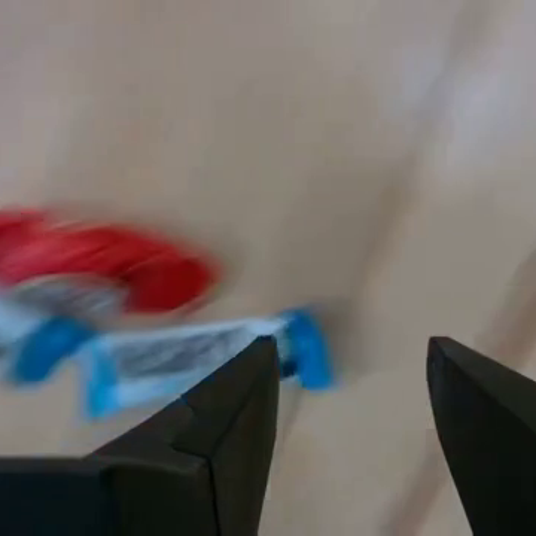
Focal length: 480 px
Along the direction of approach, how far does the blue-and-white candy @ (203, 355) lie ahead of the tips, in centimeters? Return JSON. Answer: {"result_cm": 5.5}
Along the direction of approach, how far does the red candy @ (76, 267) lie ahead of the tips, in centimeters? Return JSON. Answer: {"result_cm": 5.3}
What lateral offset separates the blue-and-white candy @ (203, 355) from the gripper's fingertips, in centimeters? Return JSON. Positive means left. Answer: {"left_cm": 4.9}
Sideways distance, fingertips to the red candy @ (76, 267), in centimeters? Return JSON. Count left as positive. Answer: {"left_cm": 8.8}
